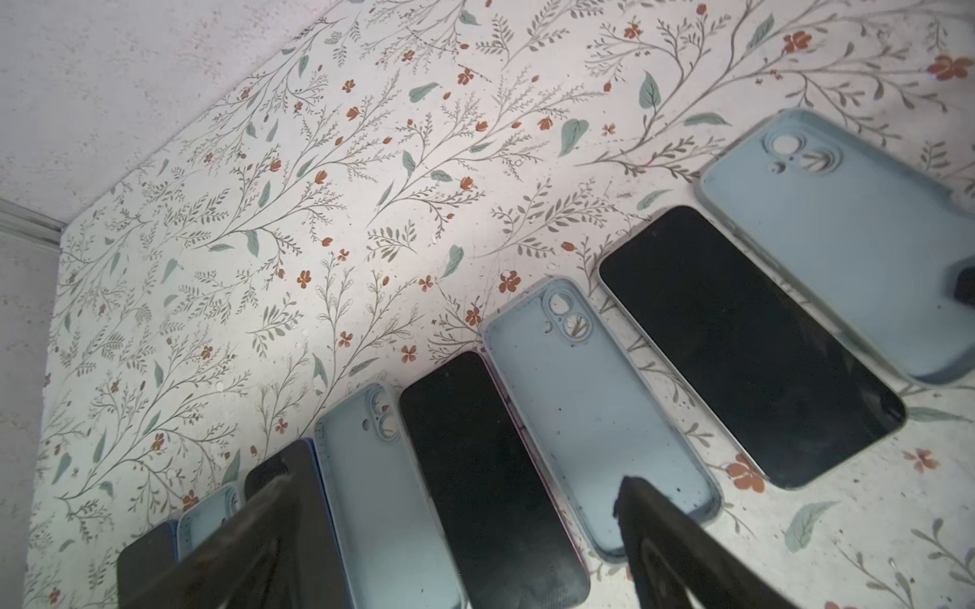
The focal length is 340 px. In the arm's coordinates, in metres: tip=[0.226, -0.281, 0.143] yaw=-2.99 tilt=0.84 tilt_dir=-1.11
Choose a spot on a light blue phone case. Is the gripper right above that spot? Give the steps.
Light blue phone case: pixel (401, 572)
Where the gripper would land: (524, 457)
Offset right in the picture ≈ -0.086 m
Offset up in the picture ≈ -0.068 m
Picture right, in the arm's axes = (cos(yaw), sin(yaw)) = (cos(-2.99), sin(-2.99)) = (-0.989, -0.151)
Picture up, in the arm's axes = (-sin(yaw), cos(yaw)) = (0.151, -0.989)
Move = offset right × picture right + offset up × picture up = -0.086 × (-0.989, -0.151) + (-0.068) × (0.151, -0.989) = (0.075, 0.080) m
Goal = tip + move = (0.226, -0.281) + (0.075, 0.080) = (0.301, -0.201) m
Distance to move = √(0.075² + 0.080²) = 0.110 m
Lined up (within 0.02 m)? 0.110 ≥ 0.02, so no
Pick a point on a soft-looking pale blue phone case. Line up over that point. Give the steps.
Soft-looking pale blue phone case: pixel (600, 430)
Where the gripper would land: (524, 457)
Offset right in the picture ≈ 0.047 m
Offset up in the picture ≈ 0.015 m
Picture right, in the arm's axes = (cos(yaw), sin(yaw)) = (cos(-2.99), sin(-2.99)) = (-0.989, -0.151)
Picture up, in the arm's axes = (-sin(yaw), cos(yaw)) = (0.151, -0.989)
Move = offset right × picture right + offset up × picture up = 0.047 × (-0.989, -0.151) + 0.015 × (0.151, -0.989) = (-0.044, -0.022) m
Goal = tip + move = (0.226, -0.281) + (-0.044, -0.022) = (0.182, -0.303) m
Distance to move = √((-0.044)² + (-0.022)²) = 0.049 m
Already lined up (within 0.02 m)? 0.049 ≥ 0.02, so no
